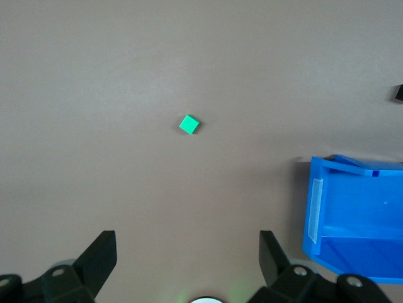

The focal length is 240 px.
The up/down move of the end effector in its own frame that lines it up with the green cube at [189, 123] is 0.10 m up.
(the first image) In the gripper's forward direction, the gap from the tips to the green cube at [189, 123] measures 0.41 m.
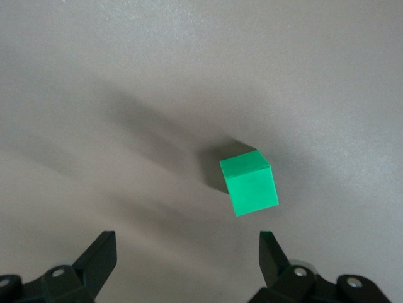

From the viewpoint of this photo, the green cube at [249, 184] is 0.17 m away.
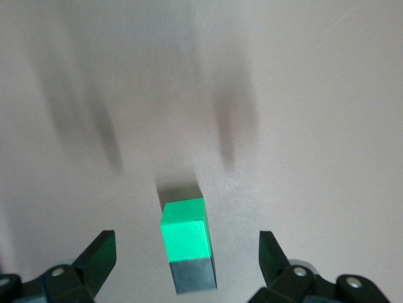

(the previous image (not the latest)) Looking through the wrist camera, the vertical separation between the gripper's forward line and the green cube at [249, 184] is 0.04 m up.
